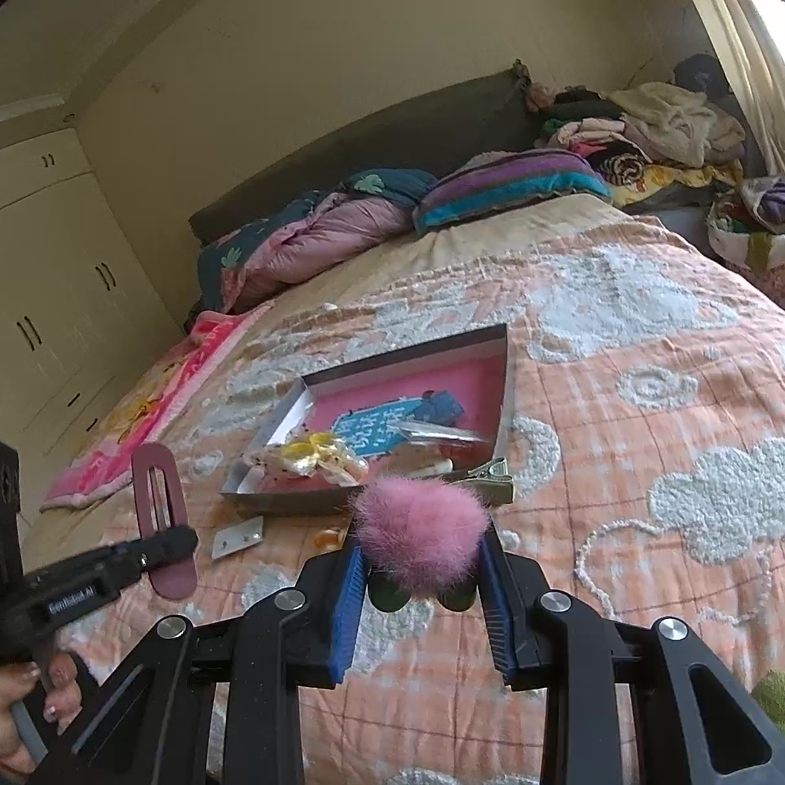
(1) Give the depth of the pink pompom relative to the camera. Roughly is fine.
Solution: 105 mm
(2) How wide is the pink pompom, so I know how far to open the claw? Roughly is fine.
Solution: 34 mm
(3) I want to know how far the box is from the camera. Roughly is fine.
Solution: 459 mm
